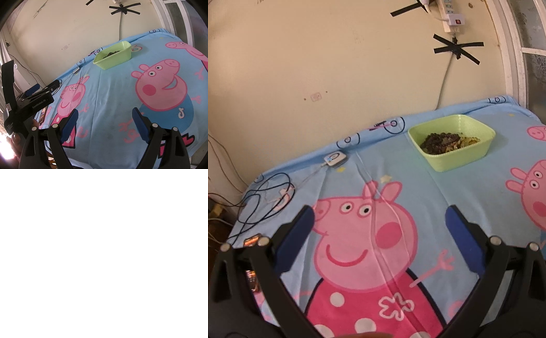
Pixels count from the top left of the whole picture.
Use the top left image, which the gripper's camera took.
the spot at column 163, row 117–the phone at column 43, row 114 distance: 22.4 inches.
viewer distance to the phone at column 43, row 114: 14.8 inches.
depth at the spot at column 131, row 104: 6.6 inches.
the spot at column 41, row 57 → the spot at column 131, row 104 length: 33.1 inches.
